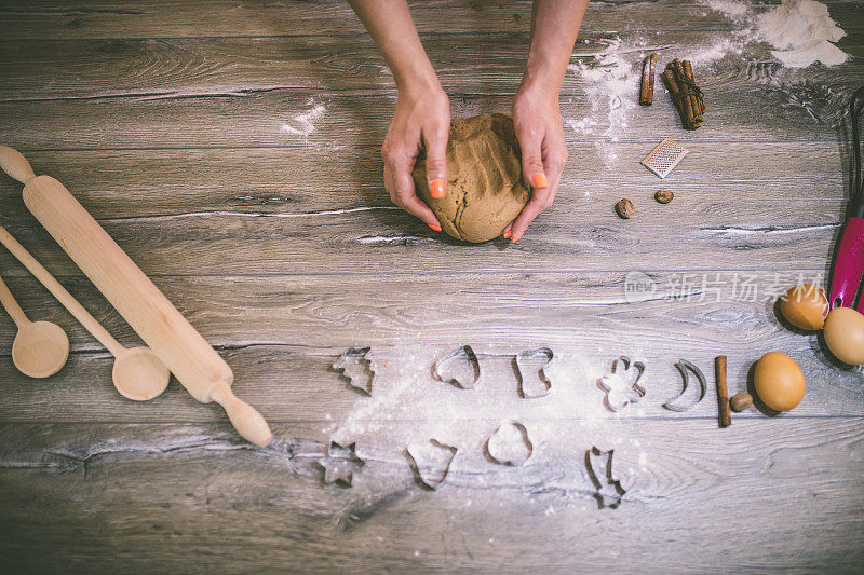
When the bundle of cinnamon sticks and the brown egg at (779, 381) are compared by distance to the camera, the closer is the brown egg.
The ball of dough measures 11.1 centimetres across.
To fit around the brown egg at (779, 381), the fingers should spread 4.4 centimetres.
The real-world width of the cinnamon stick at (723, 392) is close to 1.0 centimetres.
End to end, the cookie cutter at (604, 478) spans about 5.8 centimetres.
